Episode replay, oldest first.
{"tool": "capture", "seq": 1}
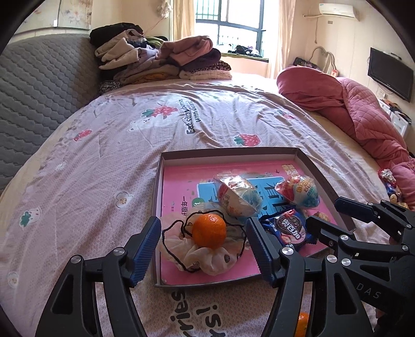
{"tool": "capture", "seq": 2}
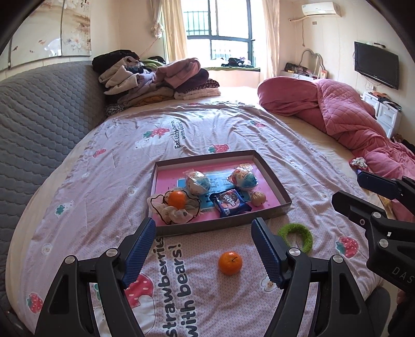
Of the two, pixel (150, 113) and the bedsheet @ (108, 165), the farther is pixel (150, 113).
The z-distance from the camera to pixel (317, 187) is 36 centimeters.
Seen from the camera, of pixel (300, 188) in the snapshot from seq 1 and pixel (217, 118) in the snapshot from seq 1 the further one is pixel (217, 118) in the snapshot from seq 1.
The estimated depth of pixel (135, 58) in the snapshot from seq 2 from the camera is 103 centimeters.
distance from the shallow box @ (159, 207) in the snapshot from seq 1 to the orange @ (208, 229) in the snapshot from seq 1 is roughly 10 centimeters
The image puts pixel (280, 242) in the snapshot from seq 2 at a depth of 8 centimeters.
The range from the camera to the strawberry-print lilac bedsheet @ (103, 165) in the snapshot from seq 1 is 29 centimeters.
